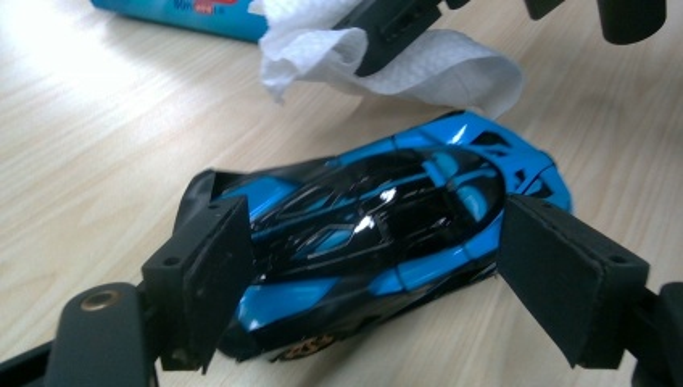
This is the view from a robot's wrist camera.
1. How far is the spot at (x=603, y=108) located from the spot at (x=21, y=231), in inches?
11.3
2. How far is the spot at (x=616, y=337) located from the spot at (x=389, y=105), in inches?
5.9
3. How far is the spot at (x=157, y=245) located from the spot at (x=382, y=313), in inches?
3.8
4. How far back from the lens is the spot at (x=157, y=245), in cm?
14.3
